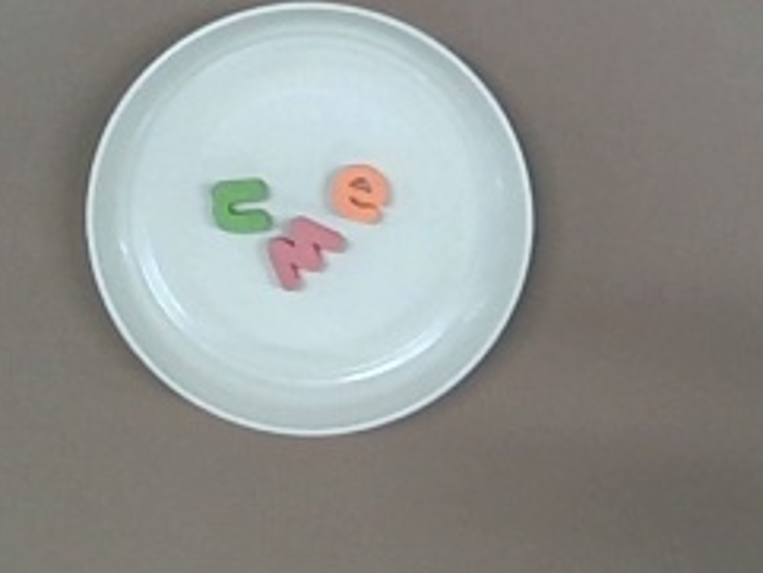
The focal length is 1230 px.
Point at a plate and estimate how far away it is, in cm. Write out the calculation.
Pixel: (289, 330)
Opposite edges: (87, 220), (530, 220)
Span in pixels = 530 − 87 = 443 px
Actual span ≈ 19.9 cm
Distance from the camera = focal length × actual span ÷ span in pixels = 1230 × 19.9 ÷ 443 = 55.3 cm
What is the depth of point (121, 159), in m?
0.549
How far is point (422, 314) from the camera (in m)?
0.579
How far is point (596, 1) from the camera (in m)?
0.560
